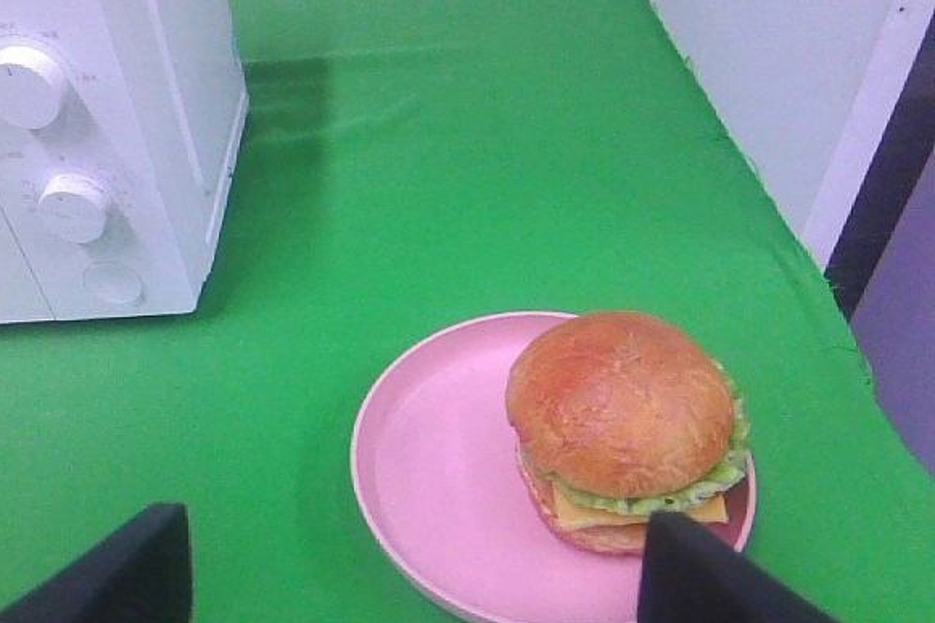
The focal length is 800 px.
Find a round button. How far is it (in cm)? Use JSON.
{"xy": [24, 86], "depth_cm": 40.0}
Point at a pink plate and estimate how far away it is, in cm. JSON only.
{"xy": [440, 488], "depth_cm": 43.4}
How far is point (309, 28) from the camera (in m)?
0.845
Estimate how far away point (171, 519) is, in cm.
10.7
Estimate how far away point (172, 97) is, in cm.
50.1
